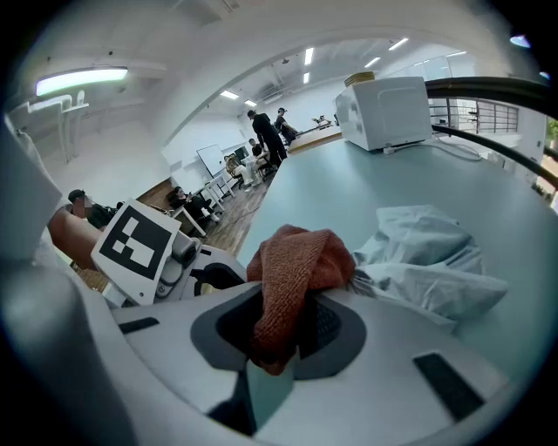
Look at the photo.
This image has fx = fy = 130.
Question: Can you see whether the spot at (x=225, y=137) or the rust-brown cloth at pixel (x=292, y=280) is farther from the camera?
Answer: spot at (x=225, y=137)

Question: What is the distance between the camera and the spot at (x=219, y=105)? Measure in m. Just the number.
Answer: 3.808

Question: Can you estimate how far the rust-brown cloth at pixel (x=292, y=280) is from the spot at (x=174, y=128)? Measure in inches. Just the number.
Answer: 154.3

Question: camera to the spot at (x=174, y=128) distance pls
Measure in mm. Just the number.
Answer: 2196

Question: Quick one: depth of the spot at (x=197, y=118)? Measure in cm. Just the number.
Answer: 332.0

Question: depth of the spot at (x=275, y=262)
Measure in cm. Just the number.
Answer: 9.1

